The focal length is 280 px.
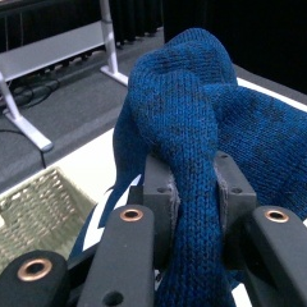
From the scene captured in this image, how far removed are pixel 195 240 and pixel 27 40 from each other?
209.1cm

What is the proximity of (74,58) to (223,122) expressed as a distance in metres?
2.317

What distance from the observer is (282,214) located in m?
0.072

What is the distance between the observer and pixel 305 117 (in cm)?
12.4

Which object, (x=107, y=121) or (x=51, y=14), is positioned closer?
(x=107, y=121)

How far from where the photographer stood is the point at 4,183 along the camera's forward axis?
1387 mm

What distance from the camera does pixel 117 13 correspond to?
2286mm

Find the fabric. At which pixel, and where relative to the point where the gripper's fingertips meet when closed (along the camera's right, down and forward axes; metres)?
(199,128), offset (0.002, -0.016, -0.019)

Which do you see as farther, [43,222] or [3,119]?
[3,119]

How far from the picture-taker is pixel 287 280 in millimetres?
51

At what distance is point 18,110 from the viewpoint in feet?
5.977

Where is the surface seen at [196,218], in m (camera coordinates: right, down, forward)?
(0.012, 0.019, 0.080)

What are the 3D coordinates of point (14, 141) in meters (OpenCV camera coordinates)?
(-0.788, -0.069, 1.601)

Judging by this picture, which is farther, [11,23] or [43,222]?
[11,23]

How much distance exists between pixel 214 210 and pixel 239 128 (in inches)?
2.26

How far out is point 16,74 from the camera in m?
1.616

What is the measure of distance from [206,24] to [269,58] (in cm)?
44.8

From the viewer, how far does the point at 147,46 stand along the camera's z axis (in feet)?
8.029
